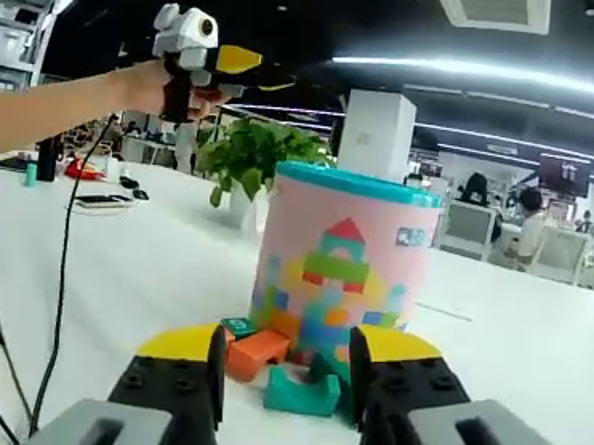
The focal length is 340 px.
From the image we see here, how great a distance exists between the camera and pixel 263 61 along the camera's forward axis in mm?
320

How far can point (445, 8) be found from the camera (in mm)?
2201

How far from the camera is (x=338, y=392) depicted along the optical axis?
258mm

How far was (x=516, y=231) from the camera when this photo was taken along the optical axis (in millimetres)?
2511

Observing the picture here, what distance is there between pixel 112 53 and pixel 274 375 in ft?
19.605

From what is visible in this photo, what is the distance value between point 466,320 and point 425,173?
5723 mm

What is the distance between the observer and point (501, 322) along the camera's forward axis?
52.3 centimetres

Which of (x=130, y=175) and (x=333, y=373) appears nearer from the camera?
(x=333, y=373)

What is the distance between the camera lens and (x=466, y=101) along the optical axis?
486.2cm

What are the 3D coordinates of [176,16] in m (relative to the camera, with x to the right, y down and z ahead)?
(-0.154, -0.262, 0.352)

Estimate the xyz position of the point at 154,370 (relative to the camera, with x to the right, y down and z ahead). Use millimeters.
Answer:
(-38, 42, 81)

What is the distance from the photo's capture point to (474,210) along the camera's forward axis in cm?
246.3

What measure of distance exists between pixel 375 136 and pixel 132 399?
5.951 metres

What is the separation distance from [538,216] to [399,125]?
12.555ft

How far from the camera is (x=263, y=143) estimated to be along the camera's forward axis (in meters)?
0.760

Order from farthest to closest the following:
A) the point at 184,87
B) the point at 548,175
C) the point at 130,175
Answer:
the point at 548,175 → the point at 130,175 → the point at 184,87

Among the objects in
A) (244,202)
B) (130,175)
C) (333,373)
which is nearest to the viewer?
(333,373)

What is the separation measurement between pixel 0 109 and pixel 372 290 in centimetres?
46.2

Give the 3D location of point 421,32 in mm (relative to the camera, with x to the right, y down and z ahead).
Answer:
(1421, -2023, 3074)

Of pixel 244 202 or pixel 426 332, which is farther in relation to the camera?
pixel 244 202

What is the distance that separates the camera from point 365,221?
1.006 ft

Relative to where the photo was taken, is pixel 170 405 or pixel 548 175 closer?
pixel 170 405

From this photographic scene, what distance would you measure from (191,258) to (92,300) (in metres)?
0.250
